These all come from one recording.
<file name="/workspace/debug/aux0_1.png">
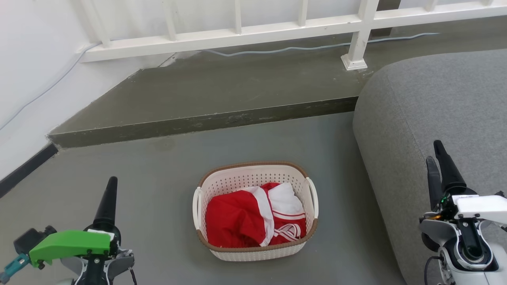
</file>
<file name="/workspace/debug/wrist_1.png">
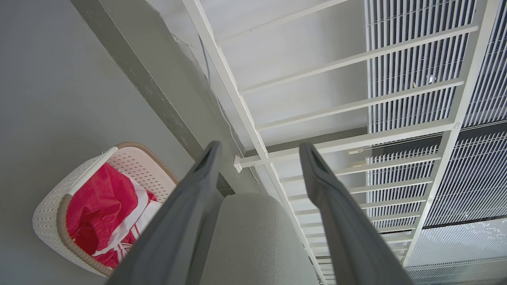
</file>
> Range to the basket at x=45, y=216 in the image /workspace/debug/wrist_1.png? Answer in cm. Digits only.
29.2
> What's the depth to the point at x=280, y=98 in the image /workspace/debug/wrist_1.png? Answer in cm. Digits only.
103.1
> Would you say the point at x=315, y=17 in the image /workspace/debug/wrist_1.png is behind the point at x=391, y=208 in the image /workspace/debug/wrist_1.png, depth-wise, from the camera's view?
no
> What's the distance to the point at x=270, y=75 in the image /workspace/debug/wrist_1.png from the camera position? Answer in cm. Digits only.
96.3
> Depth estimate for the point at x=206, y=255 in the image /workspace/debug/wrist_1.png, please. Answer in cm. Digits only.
62.1
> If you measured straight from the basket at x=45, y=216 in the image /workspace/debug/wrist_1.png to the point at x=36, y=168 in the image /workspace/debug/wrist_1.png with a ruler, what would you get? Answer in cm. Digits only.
12.3
